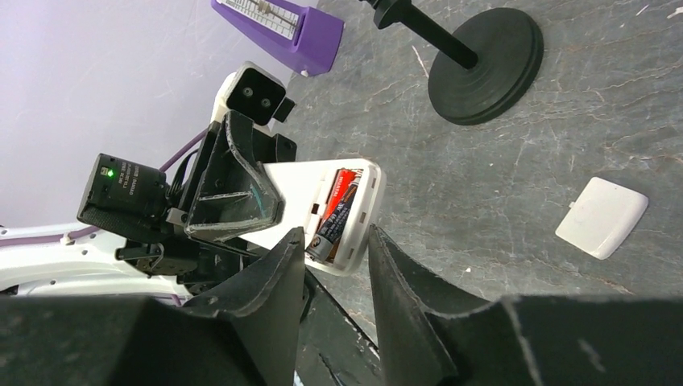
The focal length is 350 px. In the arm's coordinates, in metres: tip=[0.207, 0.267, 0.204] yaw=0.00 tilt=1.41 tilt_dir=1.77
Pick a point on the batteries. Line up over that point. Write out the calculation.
Batteries: pixel (336, 212)
Where the gripper would land: (343, 235)
Error right in the picture ≈ -0.003 m
Error up in the picture ≈ 0.011 m
Picture right, in the arm's axes = (cos(yaw), sin(yaw)) = (cos(0.00), sin(0.00)) = (1.000, 0.000)
Picture up, in the arm's axes = (-sin(yaw), cos(yaw)) = (0.000, 1.000)
Move = error right · picture right + error up · picture up = -0.003 · (1.000, 0.000) + 0.011 · (0.000, 1.000) = (-0.003, 0.011) m
New position = tip + move = (0.207, 0.267) + (-0.003, 0.011) = (0.204, 0.278) m
Length of the move = √((-0.003)² + 0.011²) = 0.011 m
Already lined up (within 0.02 m)? 0.011 < 0.02, so yes
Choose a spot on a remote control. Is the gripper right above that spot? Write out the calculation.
Remote control: pixel (310, 189)
Where the gripper would land: (343, 235)
Error right in the picture ≈ -0.024 m
Error up in the picture ≈ 0.031 m
Picture right, in the arm's axes = (cos(yaw), sin(yaw)) = (cos(0.00), sin(0.00)) = (1.000, 0.000)
Picture up, in the arm's axes = (-sin(yaw), cos(yaw)) = (0.000, 1.000)
Move = error right · picture right + error up · picture up = -0.024 · (1.000, 0.000) + 0.031 · (0.000, 1.000) = (-0.024, 0.031) m
New position = tip + move = (0.207, 0.267) + (-0.024, 0.031) = (0.183, 0.298) m
Length of the move = √((-0.024)² + 0.031²) = 0.039 m
Lined up (within 0.02 m)? 0.039 ≥ 0.02, so no
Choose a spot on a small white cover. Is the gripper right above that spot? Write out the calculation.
Small white cover: pixel (601, 218)
Where the gripper would land: (343, 235)
Error right in the picture ≈ 0.053 m
Error up in the picture ≈ 0.034 m
Picture right, in the arm's axes = (cos(yaw), sin(yaw)) = (cos(0.00), sin(0.00)) = (1.000, 0.000)
Picture up, in the arm's axes = (-sin(yaw), cos(yaw)) = (0.000, 1.000)
Move = error right · picture right + error up · picture up = 0.053 · (1.000, 0.000) + 0.034 · (0.000, 1.000) = (0.053, 0.034) m
New position = tip + move = (0.207, 0.267) + (0.053, 0.034) = (0.260, 0.301) m
Length of the move = √(0.053² + 0.034²) = 0.063 m
Lined up (within 0.02 m)? 0.063 ≥ 0.02, so no
